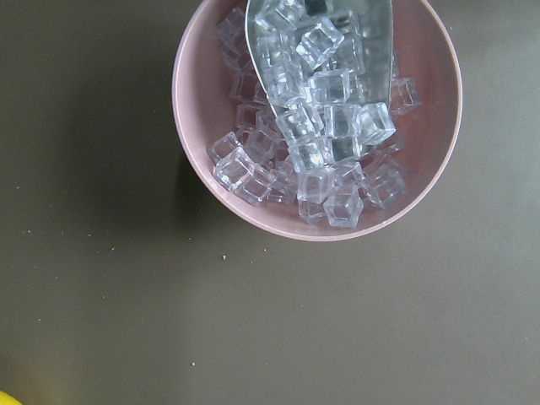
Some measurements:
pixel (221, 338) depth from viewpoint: 35 centimetres
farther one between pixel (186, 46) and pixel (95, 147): pixel (95, 147)
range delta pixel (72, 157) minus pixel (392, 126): 7 centimetres
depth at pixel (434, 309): 37 centimetres
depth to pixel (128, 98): 35 centimetres
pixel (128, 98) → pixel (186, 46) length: 11 centimetres
